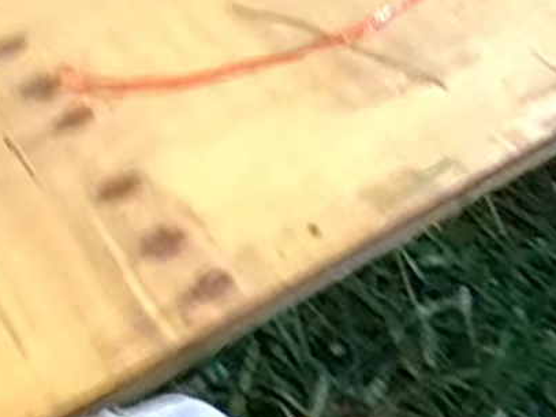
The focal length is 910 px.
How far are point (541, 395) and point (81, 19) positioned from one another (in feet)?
2.405

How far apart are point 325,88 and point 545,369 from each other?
2.165 feet

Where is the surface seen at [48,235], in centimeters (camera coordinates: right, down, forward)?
(-12.6, 1.5, 49.4)

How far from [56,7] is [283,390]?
0.542 m

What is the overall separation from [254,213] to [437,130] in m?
0.129

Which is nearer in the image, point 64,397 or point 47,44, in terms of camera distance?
point 64,397

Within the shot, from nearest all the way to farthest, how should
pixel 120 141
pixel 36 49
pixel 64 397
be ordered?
pixel 64 397, pixel 120 141, pixel 36 49

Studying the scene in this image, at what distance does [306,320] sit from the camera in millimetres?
1090

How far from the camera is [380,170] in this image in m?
0.545

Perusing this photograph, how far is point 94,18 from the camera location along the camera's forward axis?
25.32 inches

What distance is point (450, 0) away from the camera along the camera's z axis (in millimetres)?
652

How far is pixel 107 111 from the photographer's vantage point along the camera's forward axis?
575 mm

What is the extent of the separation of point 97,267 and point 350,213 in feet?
0.477

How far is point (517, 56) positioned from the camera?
605 mm

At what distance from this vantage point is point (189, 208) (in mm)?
526

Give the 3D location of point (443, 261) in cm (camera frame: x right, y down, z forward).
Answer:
(20.5, 6.5, 117.0)

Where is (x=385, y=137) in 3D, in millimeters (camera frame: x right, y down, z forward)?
(65, -44, 564)

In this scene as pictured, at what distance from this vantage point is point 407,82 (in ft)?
1.949

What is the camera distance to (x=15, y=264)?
48.8 centimetres

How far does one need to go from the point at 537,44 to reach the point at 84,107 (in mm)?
303

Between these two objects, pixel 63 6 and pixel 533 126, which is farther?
pixel 63 6

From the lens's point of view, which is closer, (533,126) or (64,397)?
(64,397)

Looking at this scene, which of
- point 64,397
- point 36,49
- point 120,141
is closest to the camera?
point 64,397
